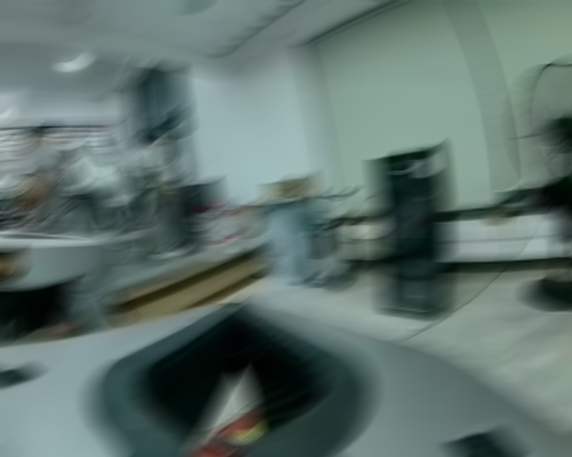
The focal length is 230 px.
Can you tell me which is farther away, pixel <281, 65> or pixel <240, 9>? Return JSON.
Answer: {"answer": "pixel <281, 65>"}
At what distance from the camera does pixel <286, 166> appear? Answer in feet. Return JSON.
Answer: {"answer_ft": 9.0}
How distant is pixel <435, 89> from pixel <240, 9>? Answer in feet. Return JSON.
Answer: {"answer_ft": 7.2}
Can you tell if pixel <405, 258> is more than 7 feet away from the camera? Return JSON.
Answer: {"answer": false}
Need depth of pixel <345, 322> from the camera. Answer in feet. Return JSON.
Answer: {"answer_ft": 5.2}
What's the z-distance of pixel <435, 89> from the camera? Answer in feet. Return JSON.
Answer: {"answer_ft": 6.0}
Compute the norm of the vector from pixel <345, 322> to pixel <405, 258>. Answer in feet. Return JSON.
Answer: {"answer_ft": 1.9}
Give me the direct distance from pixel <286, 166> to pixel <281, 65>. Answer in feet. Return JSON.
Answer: {"answer_ft": 4.2}
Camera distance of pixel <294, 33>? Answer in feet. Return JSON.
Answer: {"answer_ft": 7.1}
